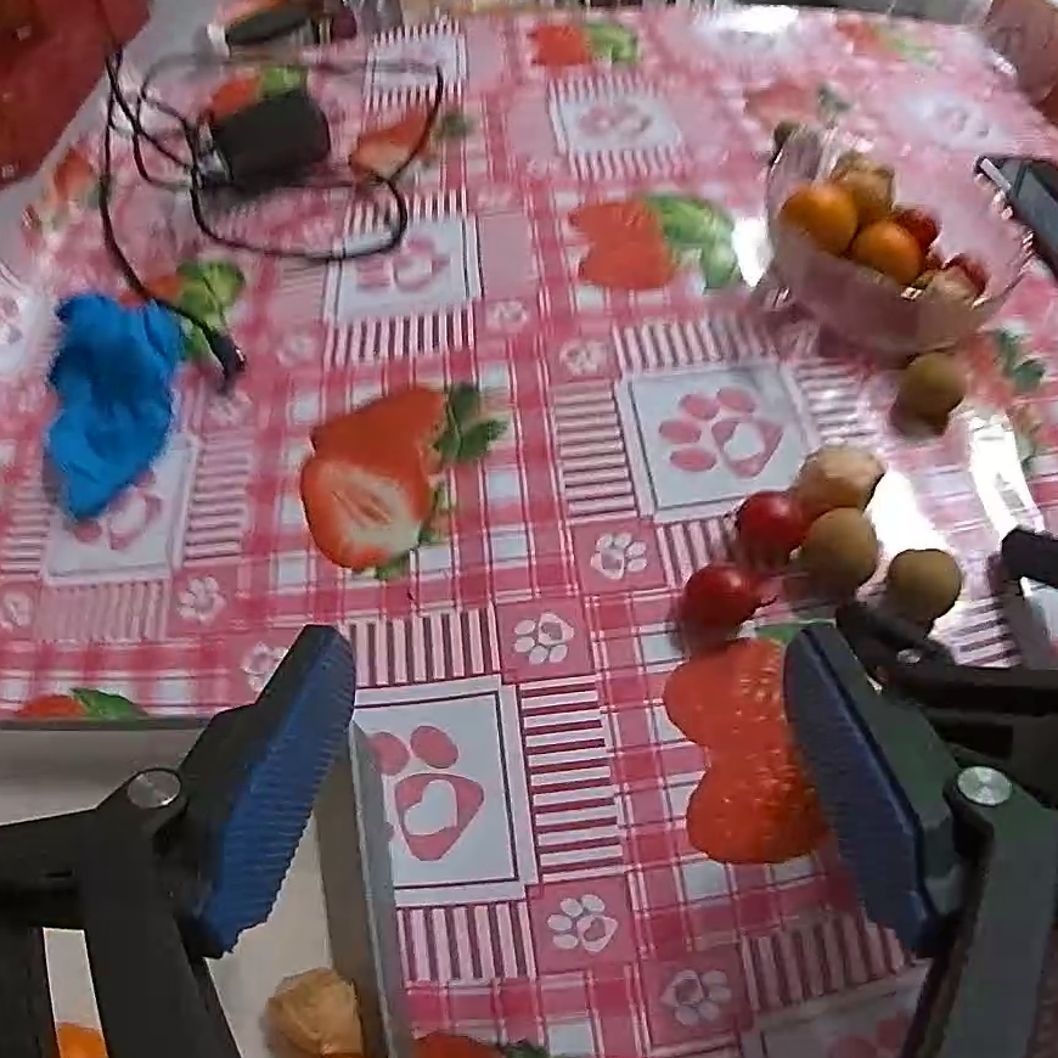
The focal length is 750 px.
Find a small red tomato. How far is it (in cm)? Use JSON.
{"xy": [722, 595], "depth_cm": 23.1}
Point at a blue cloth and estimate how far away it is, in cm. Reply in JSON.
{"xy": [114, 365], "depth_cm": 29.5}
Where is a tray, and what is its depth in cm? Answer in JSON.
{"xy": [40, 765], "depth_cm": 19.8}
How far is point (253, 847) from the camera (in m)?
0.077
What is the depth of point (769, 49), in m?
0.496
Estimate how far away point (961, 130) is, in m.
0.433
